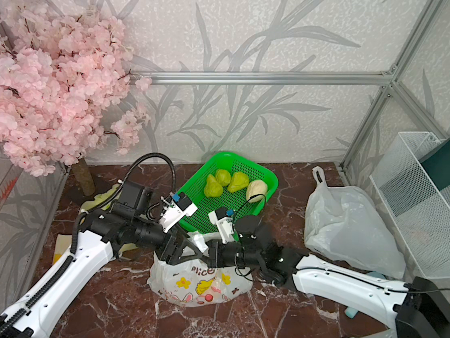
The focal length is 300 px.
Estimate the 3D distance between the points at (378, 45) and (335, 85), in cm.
15.8
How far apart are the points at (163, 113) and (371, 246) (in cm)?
82.6
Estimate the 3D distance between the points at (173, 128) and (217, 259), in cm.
62.7
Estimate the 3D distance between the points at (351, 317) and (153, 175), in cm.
82.4
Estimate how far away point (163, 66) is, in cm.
95.4
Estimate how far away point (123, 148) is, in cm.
94.8
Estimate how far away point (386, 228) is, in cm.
94.5
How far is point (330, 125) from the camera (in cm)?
114.3
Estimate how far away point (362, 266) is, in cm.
92.5
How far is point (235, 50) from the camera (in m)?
0.923
